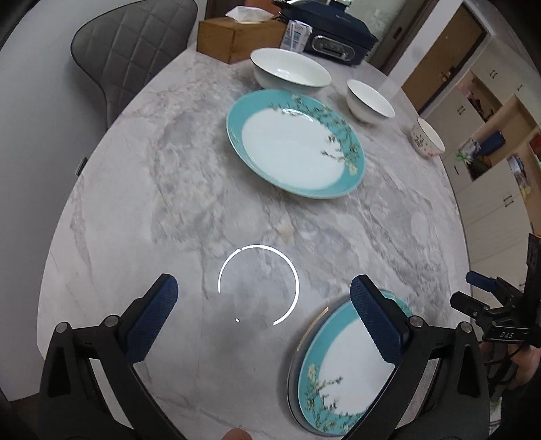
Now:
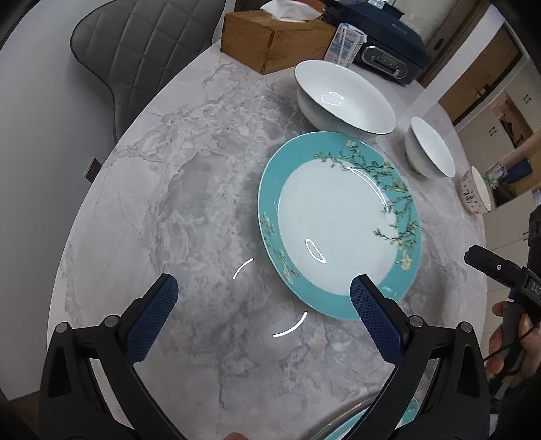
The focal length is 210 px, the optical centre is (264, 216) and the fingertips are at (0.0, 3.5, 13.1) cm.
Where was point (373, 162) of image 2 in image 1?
[314, 108]
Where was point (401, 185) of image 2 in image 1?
[340, 121]
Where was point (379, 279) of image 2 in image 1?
[331, 183]
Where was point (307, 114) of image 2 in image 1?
[261, 83]
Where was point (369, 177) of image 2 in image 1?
[313, 119]
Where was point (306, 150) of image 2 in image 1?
[260, 101]
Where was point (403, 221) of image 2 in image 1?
[346, 145]
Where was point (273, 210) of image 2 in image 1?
[238, 132]
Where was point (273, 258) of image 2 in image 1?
[242, 156]
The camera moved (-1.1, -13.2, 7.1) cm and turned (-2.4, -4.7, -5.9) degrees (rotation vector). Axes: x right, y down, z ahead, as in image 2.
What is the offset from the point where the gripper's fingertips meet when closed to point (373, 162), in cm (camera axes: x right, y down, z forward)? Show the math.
Same point in image 1: (314, 108)
Lens distortion: too large to triangulate
Depth ≈ 26.9 cm
Right of the camera ≈ 15.8 cm
Down from the camera ≈ -7.9 cm
From the fingertips = (right, down, depth) - fingertips = (15.8, -7.9, 26.9) - (0.0, 3.5, 13.1) = (15.8, -11.4, 13.8) cm
Between the fingers? no
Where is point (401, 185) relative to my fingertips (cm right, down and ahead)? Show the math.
Same point in image 1: (340, 121)
Lens distortion: too large to triangulate
Depth ≈ 25.8 cm
Right of the camera ≈ 20.2 cm
Down from the camera ≈ -4.5 cm
From the fingertips = (right, down, depth) - fingertips = (20.2, -4.5, 25.8) - (0.0, 3.5, 13.1) = (20.2, -8.0, 12.7) cm
Between the fingers? no
